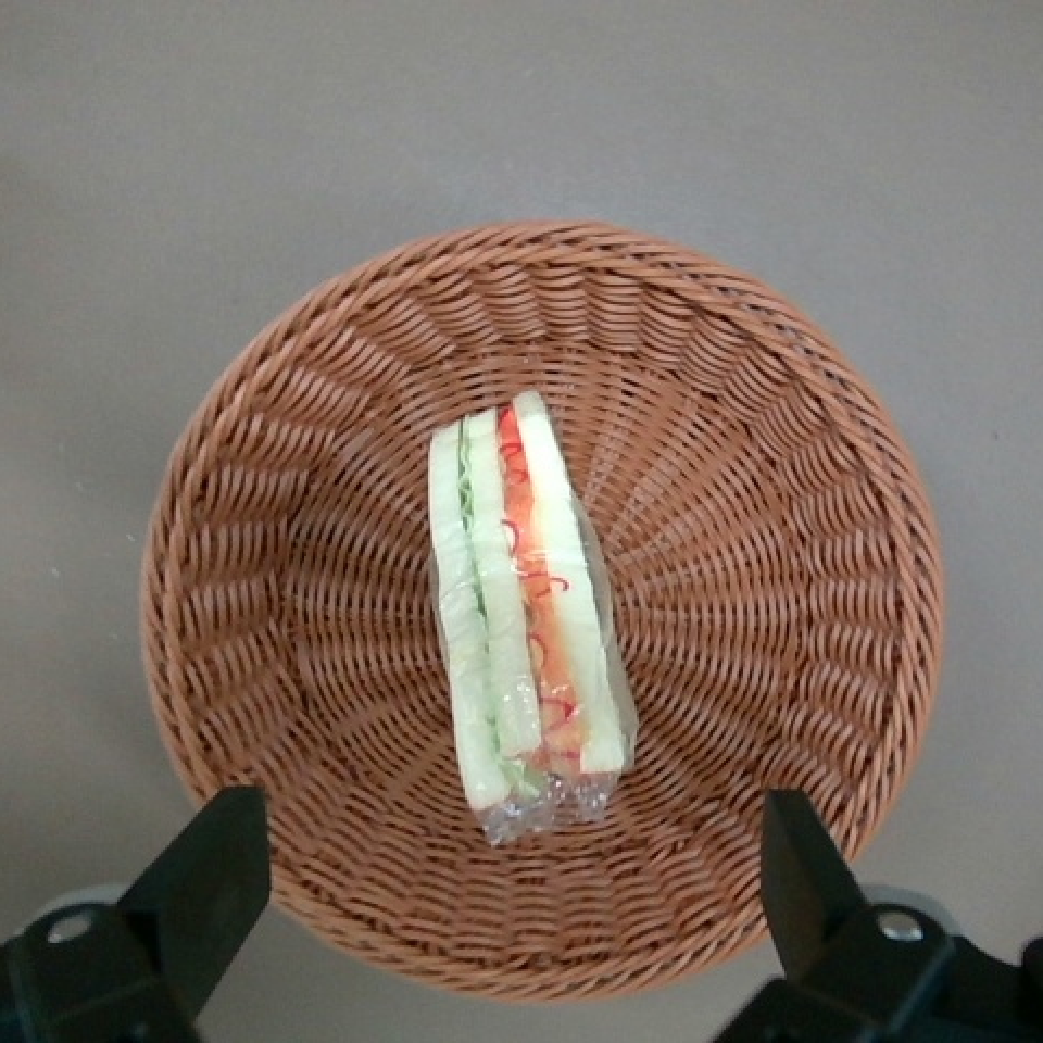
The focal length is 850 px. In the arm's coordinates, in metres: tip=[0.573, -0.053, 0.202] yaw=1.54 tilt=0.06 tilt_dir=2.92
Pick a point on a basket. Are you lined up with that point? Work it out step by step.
Basket: at (748, 487)
Where the gripper would land: (537, 685)
Offset right in the image ≈ 0.082 m
Offset up in the image ≈ 0.051 m
Image right, in the arm's axes = (cos(yaw), sin(yaw)) = (cos(1.54), sin(1.54)) = (0.031, 1.000)
Image up, in the arm's axes = (-sin(yaw), cos(yaw)) = (-1.000, 0.031)
Move = offset right · image right + offset up · image up = 0.082 · (0.031, 1.000) + 0.051 · (-1.000, 0.031) = (-0.048, 0.084) m
Target = tip + move = (0.573, -0.053) + (-0.048, 0.084) = (0.525, 0.031) m
Distance to move = √((-0.048)² + 0.084²) = 0.097 m
Lined up (within 0.02 m)? 0.097 ≥ 0.02, so no
